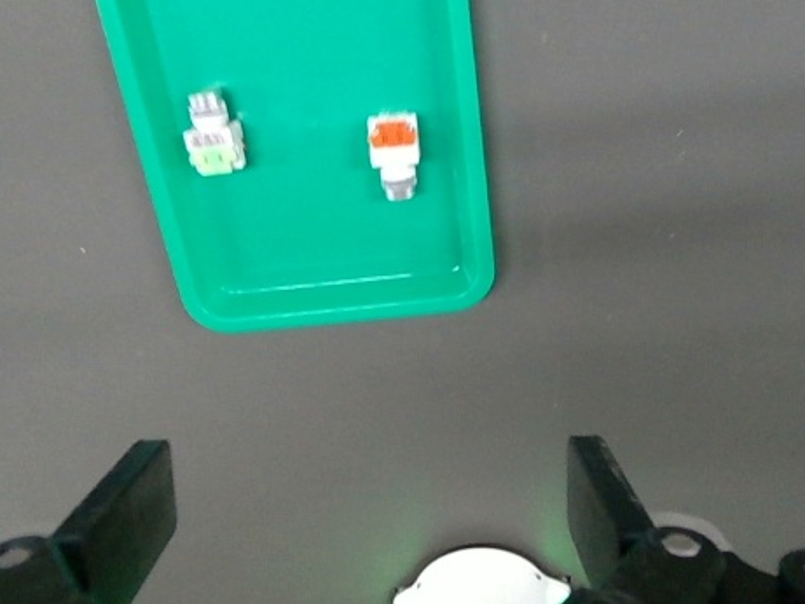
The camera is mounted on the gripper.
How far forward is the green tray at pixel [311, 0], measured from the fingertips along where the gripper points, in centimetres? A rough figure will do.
around 36 centimetres
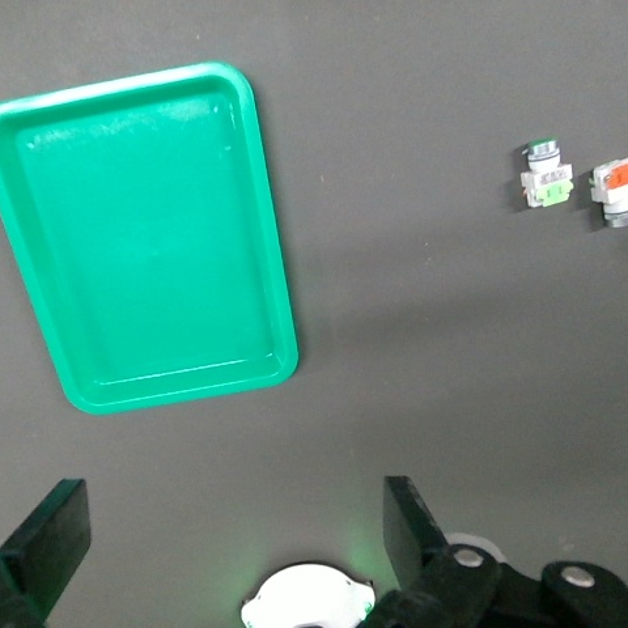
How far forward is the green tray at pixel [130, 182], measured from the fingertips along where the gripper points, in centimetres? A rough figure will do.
around 36 centimetres
